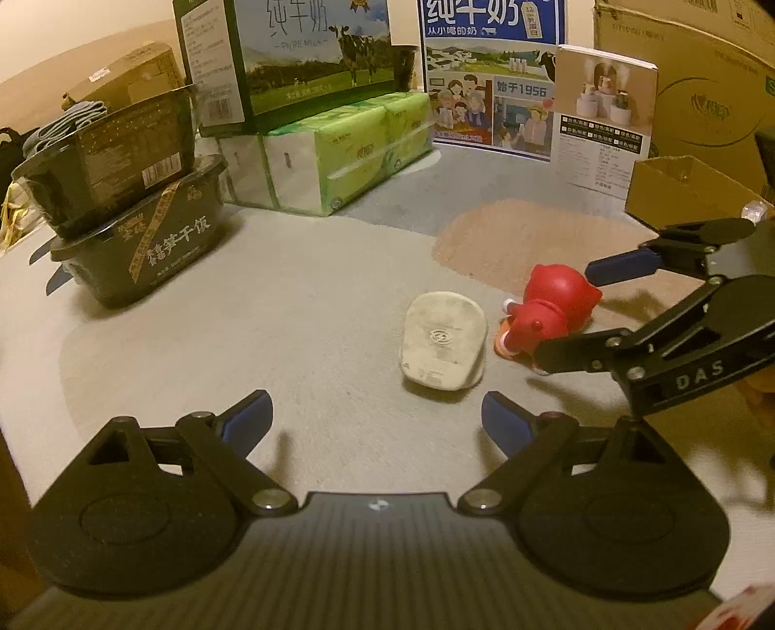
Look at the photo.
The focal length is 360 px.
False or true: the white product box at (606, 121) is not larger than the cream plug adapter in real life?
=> false
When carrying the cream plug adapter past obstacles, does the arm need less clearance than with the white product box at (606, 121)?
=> yes
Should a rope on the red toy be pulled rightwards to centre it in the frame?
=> no
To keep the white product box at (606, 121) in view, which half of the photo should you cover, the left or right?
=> left
